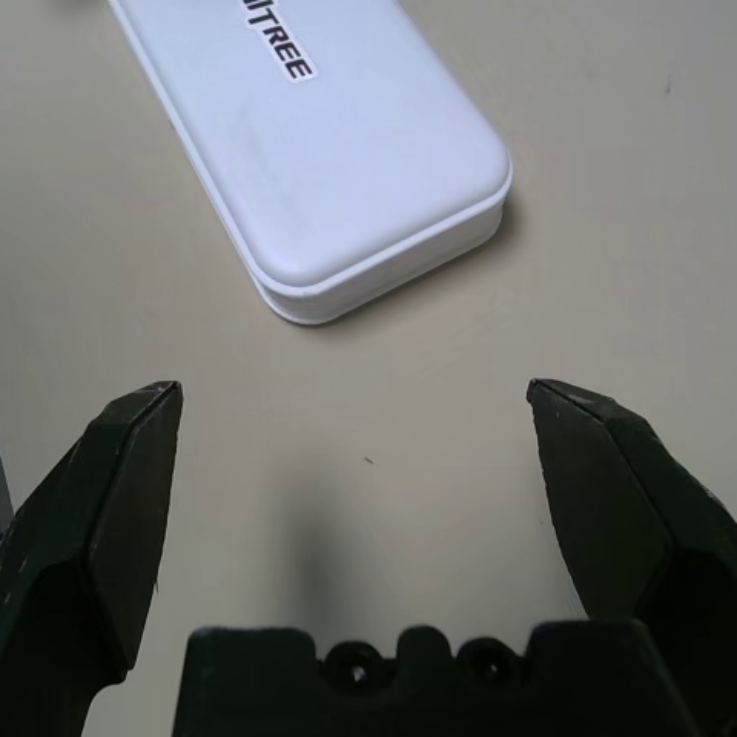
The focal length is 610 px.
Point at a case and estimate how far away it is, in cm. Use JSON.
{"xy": [333, 138], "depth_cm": 18.2}
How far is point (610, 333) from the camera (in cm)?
18.3
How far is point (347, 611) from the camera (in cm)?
16.7
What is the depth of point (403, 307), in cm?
19.4
